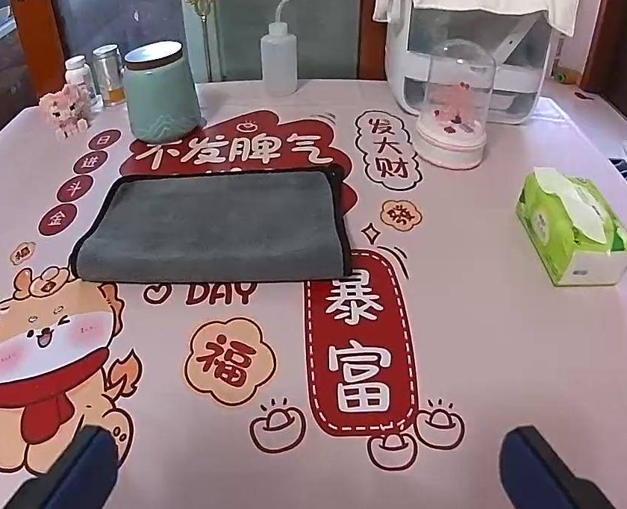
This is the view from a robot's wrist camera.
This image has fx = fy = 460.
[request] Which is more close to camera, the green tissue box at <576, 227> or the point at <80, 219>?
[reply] The green tissue box at <576, 227>
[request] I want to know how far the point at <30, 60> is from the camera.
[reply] 0.763 meters
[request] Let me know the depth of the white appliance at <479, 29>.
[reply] 0.612 meters
